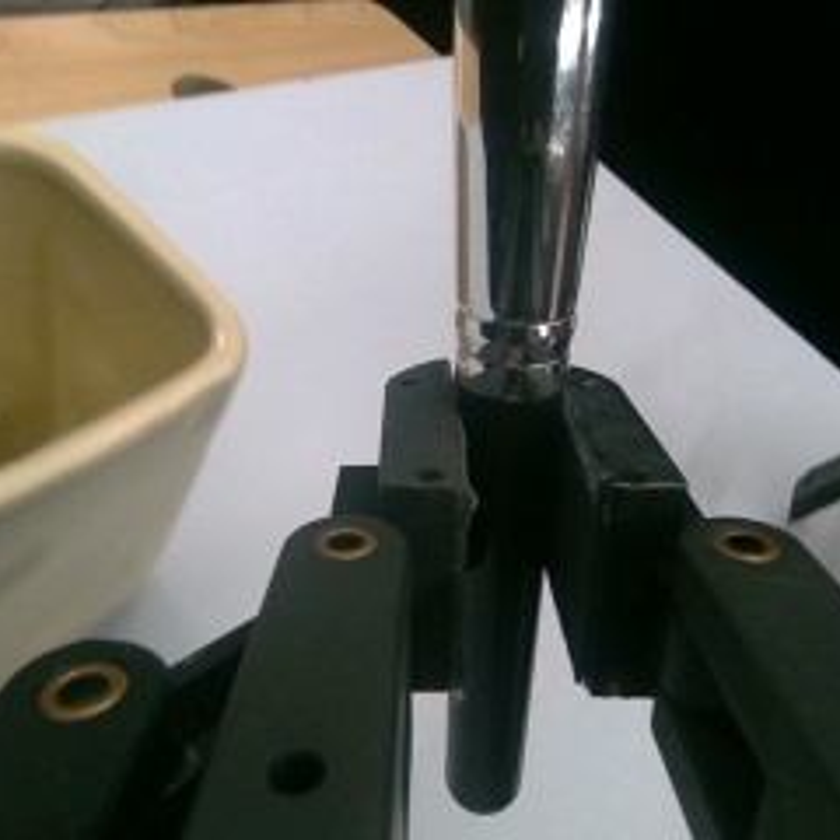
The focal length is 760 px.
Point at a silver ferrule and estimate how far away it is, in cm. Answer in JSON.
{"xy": [526, 40], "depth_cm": 7.4}
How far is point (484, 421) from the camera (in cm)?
9.5
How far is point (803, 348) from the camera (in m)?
0.532
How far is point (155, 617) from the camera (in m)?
0.230
